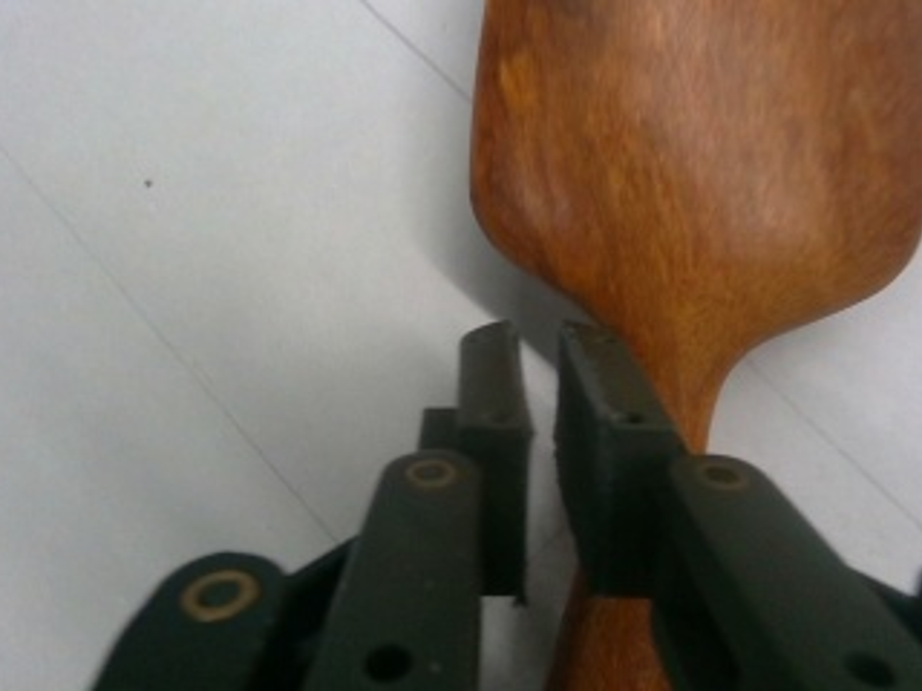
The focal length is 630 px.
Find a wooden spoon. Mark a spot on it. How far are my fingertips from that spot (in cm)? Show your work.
Where the fingertips would meet: pixel (529, 381), depth: about 11.2 cm
Wooden spoon: pixel (707, 133), depth: about 8.7 cm
Forward = object depth - fingertip depth = 8.7 - 11.2 = -2.5 cm
Right of the fingertips: about 2.3 cm
Down from the fingertips: about -3.6 cm
Total distance = sqrt(forward^2 + right^2 + down^2) = sqrt((-2.5)^2 + 2.3^2 + (-3.6)^2) = 4.9 cm
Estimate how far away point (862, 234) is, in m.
0.09
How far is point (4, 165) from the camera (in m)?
0.16
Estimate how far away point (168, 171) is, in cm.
15.4
